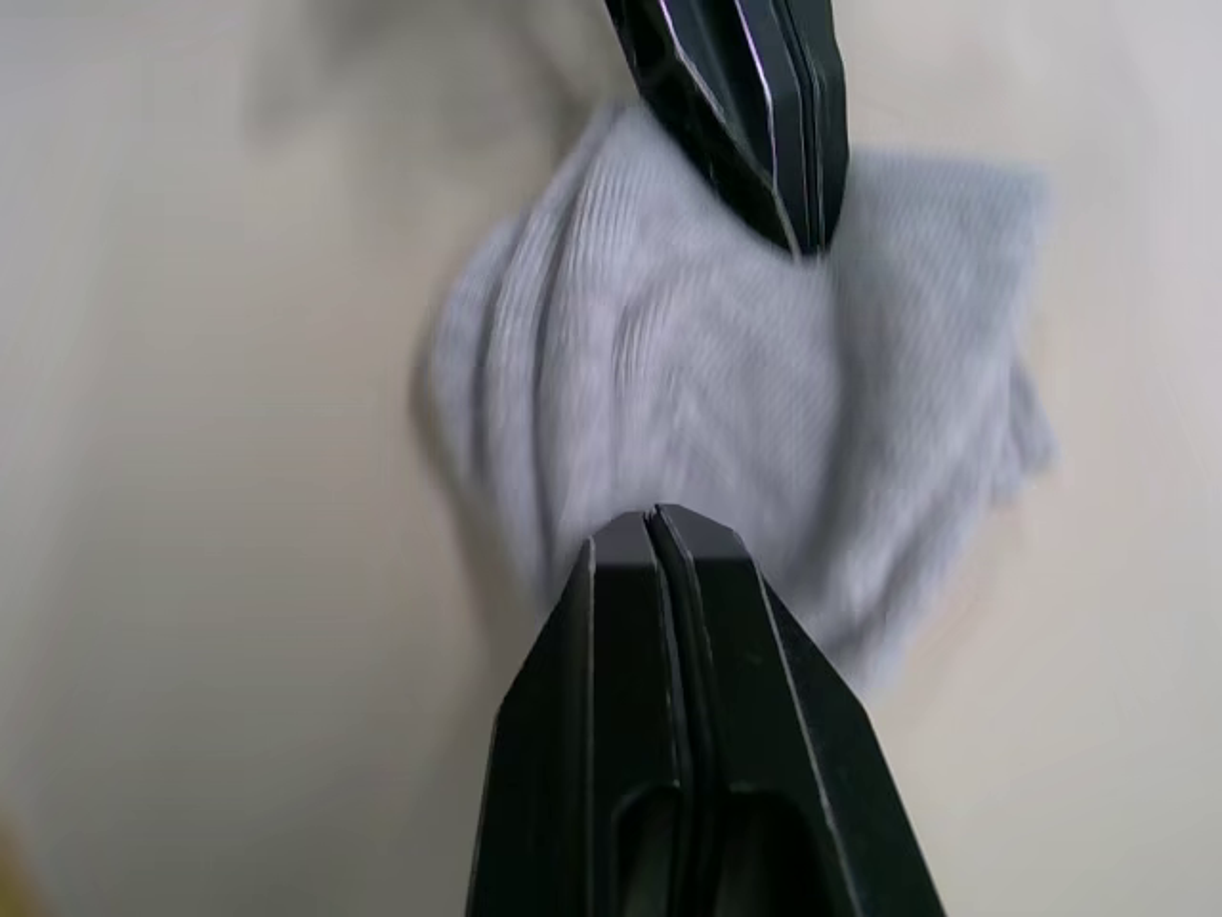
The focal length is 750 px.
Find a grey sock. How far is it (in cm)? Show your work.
Pixel: (634, 354)
Edge pixels: (436, 344), (1050, 446)
Apparent span = √((1050 - 436)² + (446 - 344)²) = 622 px
True span ≈ 9.1 cm
Distance = focal length × true span / apparent span = 750 × 9.1 / 622 = 11.0 cm
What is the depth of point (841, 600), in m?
0.100
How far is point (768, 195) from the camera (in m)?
0.112
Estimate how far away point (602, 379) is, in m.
0.104
